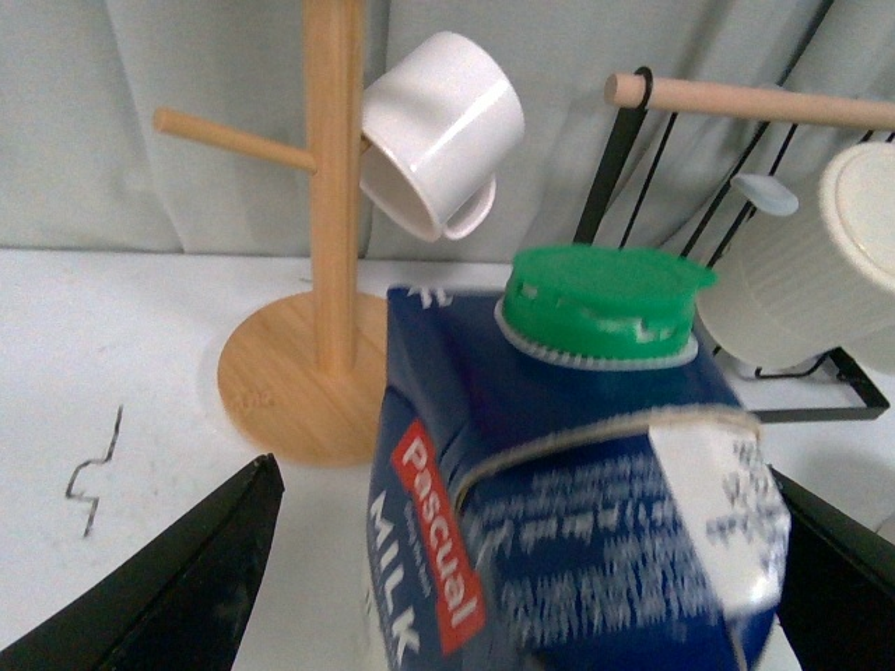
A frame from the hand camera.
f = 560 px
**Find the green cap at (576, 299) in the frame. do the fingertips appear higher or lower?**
Lower

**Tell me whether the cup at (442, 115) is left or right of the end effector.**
Left

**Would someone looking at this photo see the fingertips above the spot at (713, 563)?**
Yes

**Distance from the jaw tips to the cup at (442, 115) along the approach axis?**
16.8 centimeters

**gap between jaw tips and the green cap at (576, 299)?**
3.7 centimeters

